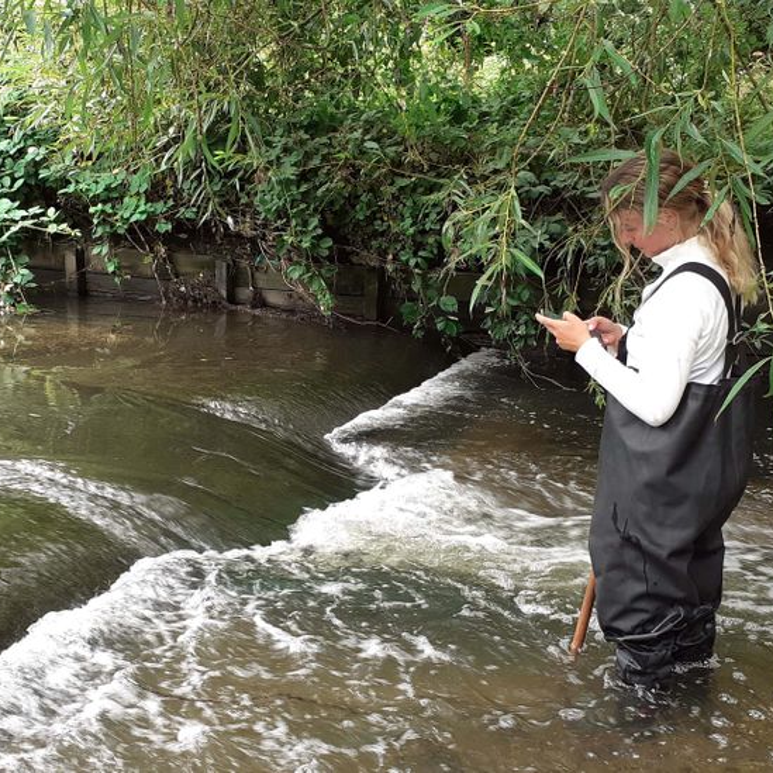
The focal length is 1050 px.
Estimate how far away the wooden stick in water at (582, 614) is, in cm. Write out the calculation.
Opposite edges: (594, 574), (574, 654)
Physical size ≈ 27.7 cm
Apparent size = √((594 - 574)² + (654 - 574)²) = 82 px
Distance from the camera = focal length · physical size / apparent size = 1050 · 27.7 / 82 = 354.7 cm
